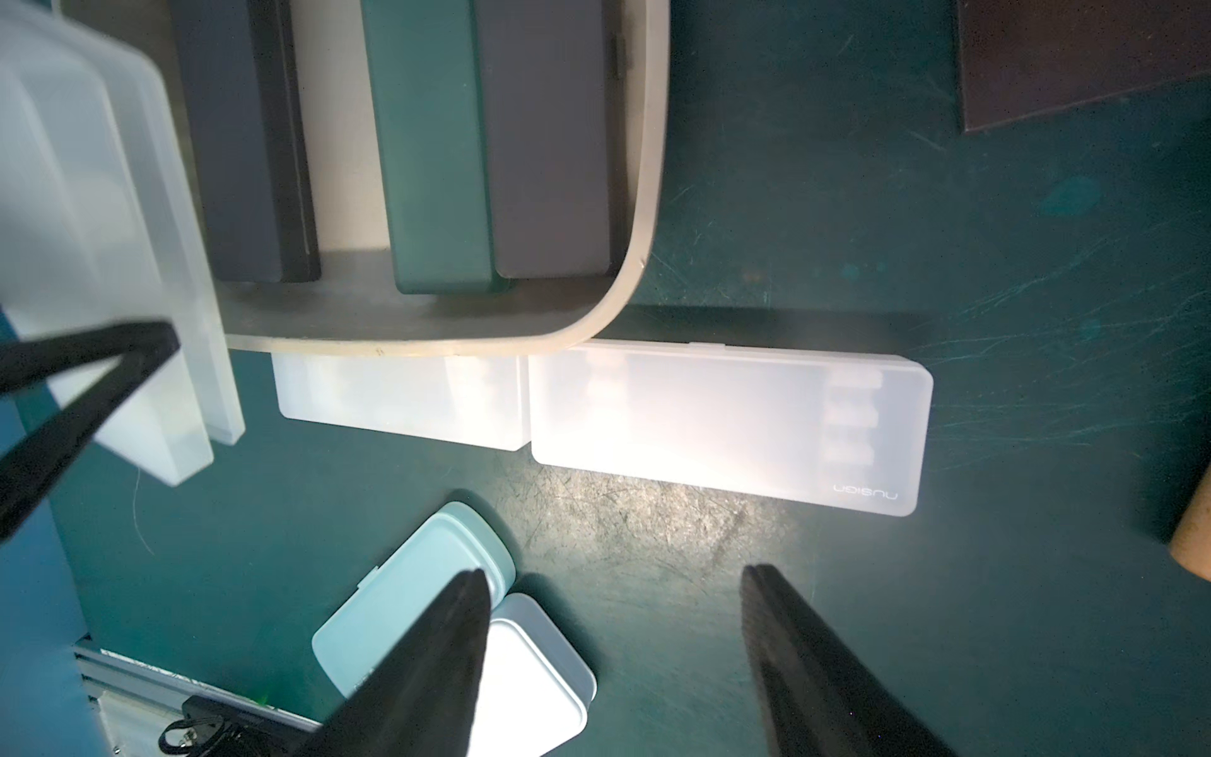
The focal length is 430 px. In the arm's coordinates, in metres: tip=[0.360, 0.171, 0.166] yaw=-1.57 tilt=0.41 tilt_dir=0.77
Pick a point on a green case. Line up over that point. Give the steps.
Green case: pixel (418, 33)
Going straight down, the gripper lands at: (689, 426)
Gap right in the picture ≈ -0.141 m
Gap up in the picture ≈ 0.185 m
Picture right, in the arm's axes = (cos(yaw), sin(yaw)) = (cos(-1.57), sin(-1.57)) = (0.001, -1.000)
Picture up, in the arm's axes = (-sin(yaw), cos(yaw)) = (1.000, 0.001)
Move = gap right · picture right + gap up · picture up = -0.141 · (0.001, -1.000) + 0.185 · (1.000, 0.001) = (0.185, 0.141) m
Target = tip + move = (0.360, 0.171) + (0.185, 0.141) = (0.545, 0.312) m
Length of the move = √(0.185² + 0.141²) = 0.233 m
Lined up before the move (within 0.02 m)? 0.233 ≥ 0.02, so no
